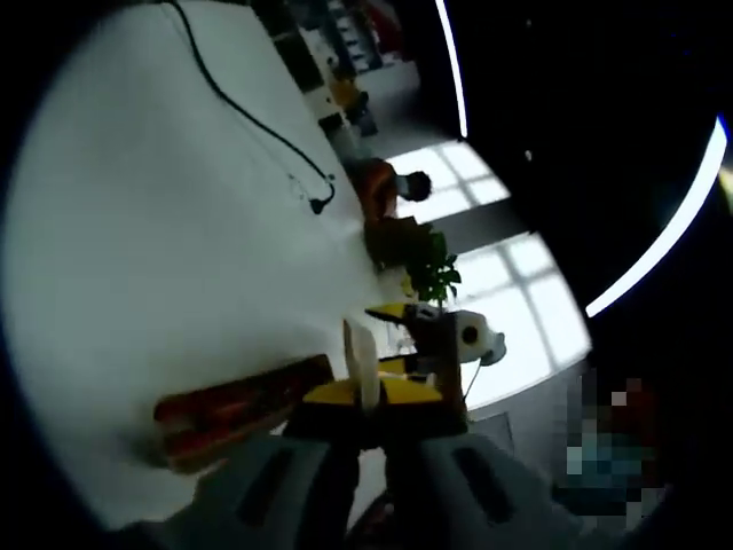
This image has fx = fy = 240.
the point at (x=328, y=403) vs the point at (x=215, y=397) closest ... The point at (x=328, y=403)
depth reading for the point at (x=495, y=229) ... 2822 millimetres
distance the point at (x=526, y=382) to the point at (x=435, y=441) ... 2810 millimetres
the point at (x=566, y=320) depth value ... 2121 millimetres
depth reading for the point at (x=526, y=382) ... 2032 millimetres
